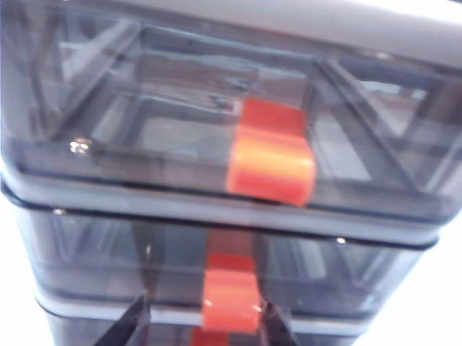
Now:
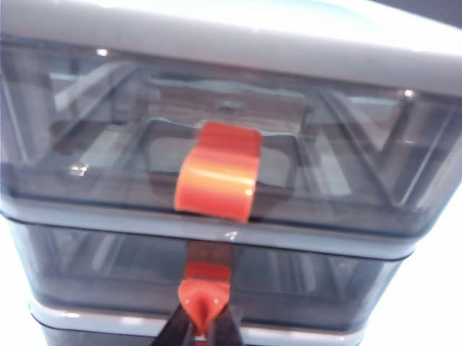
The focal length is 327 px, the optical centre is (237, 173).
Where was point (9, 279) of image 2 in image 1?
[10, 227]
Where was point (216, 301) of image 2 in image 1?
moved
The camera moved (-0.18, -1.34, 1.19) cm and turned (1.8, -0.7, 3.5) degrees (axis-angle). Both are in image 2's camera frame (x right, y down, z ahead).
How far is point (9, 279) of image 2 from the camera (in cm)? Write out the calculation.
Match in image 1: (10, 227)
Lens distortion: small
Corrected for the turn = (10, 227) rotated by (-1.8, 0.7, -3.5) degrees = (18, 251)
Parallax in y = 251 - 279 = -28 px
Pixels from centre = 251 - 173 = 78 px
Depth = (focal length * move down - pixels from centre * move ahead) / parallax = (327 * (-1.34) - 78 * 1.19) / (-28) = (-438.18 - 92.82) / (-28) = -531 / (-28) = 19.0 cm
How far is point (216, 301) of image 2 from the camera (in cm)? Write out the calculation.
Match in image 1: it moved, so can't triangulate
Depth by eye: about 8.9 cm
